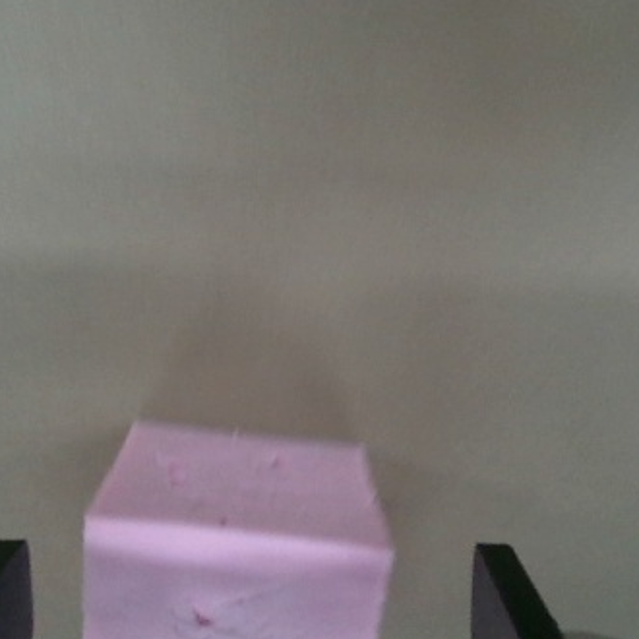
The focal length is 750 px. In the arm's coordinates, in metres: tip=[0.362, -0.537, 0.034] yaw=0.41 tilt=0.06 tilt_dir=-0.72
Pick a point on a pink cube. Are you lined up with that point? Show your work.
Pink cube: at (237, 607)
Going straight down, the gripper lands at: (251, 586)
Error right in the image ~ -0.003 m
Error up in the image ~ 0.007 m (measured in the arm's xy plane; from this camera angle, the point appears below the landing spot)
Image right, in the arm's axes = (cos(yaw), sin(yaw)) = (cos(0.41), sin(0.41)) = (0.917, 0.399)
Image up, in the arm's axes = (-sin(yaw), cos(yaw)) = (-0.399, 0.917)
Move = error right * image right + error up * image up = -0.003 * (0.917, 0.399) + 0.007 * (-0.399, 0.917) = (-0.006, 0.005) m
Target = tip + move = (0.362, -0.537) + (-0.006, 0.005) = (0.356, -0.532) m
Distance to move = sqrt((-0.006)**2 + 0.005**2) = 0.008 m
Lined up (within 0.02 m)? 0.008 < 0.02, so yes
